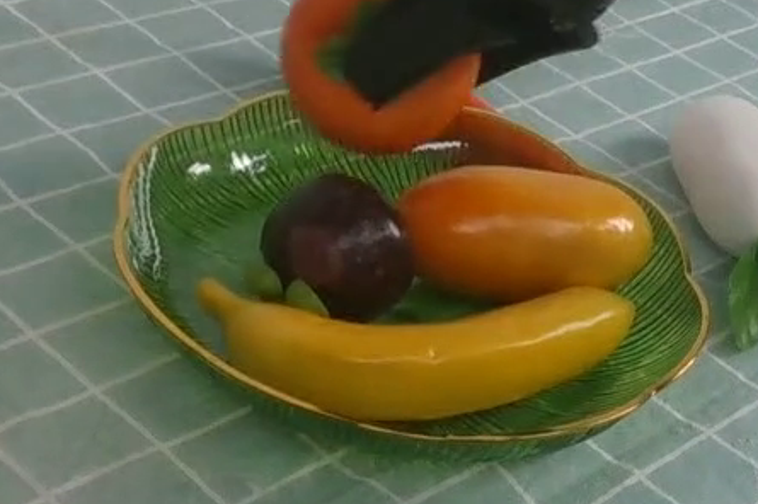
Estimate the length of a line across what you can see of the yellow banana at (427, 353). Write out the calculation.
Actual span: about 15.5 cm
Edges: (227, 349), (604, 357)
Span in pixels = sqrt((604 - 227)^2 + (357 - 349)^2) = 377 px
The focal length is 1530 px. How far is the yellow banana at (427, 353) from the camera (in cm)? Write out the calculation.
Distance = focal length * actual span / span in pixels = 1530 * 15.5 / 377 = 62.9 cm
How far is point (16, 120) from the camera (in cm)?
77.4
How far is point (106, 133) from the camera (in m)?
0.785
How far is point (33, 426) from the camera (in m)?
0.596
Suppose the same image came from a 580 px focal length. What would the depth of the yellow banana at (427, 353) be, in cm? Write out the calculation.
Distance = focal length * actual span / span in pixels = 580 * 15.5 / 377 = 23.8 cm
